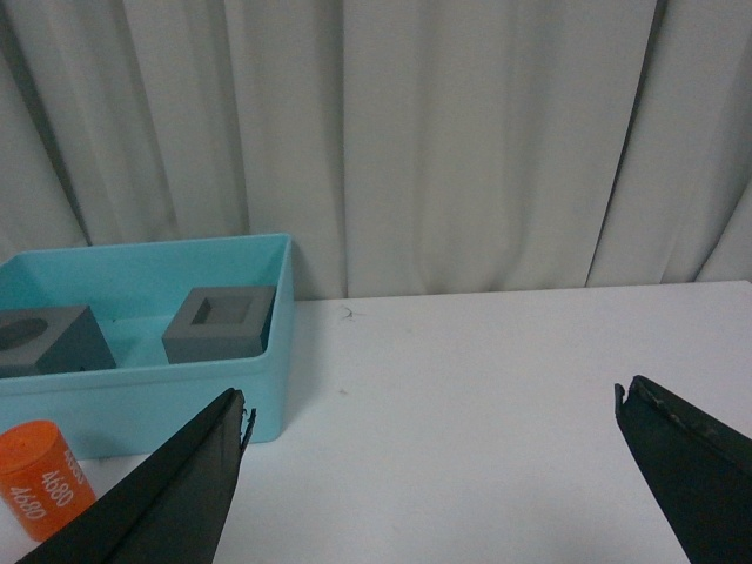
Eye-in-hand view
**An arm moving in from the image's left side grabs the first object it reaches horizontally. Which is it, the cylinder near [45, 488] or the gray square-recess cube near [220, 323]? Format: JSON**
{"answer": "the cylinder"}

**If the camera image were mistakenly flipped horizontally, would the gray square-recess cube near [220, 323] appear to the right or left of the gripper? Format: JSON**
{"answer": "right"}

